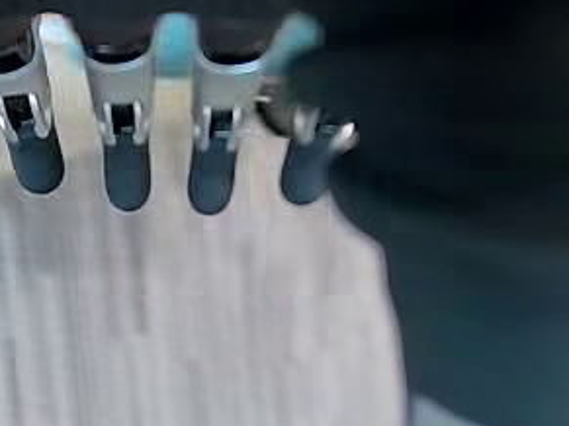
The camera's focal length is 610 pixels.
<question>Is point 221,28 nearer than 7.5 inches to the camera or not? Yes or no?</question>
<answer>yes</answer>
<question>does point 223,155 sit closer to the lens than point 313,40 does
Yes or no?</question>
<answer>no</answer>
<question>Is point 73,399 more remote from the camera than point 300,407? Yes or no?</question>
<answer>no</answer>
